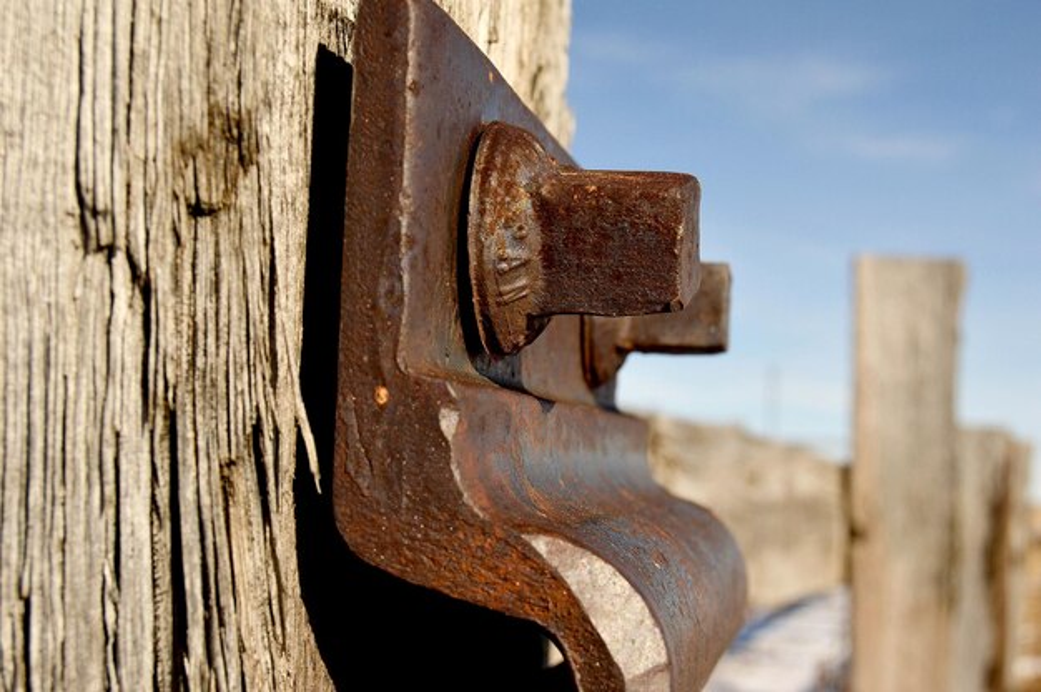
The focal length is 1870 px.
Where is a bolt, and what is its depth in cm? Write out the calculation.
Location: (572, 240)
Edge pixels: (468, 235), (697, 247)
Size in pixels = sqrt((697 - 468)^2 + (247 - 235)^2) = 229 px
Physical size: about 4.0 cm
Depth = focal length * physical size / size in pixels = 1870 * 4.0 / 229 = 32.7 cm
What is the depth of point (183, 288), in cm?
30.3
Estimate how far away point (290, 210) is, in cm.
31.3
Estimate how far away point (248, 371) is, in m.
0.308
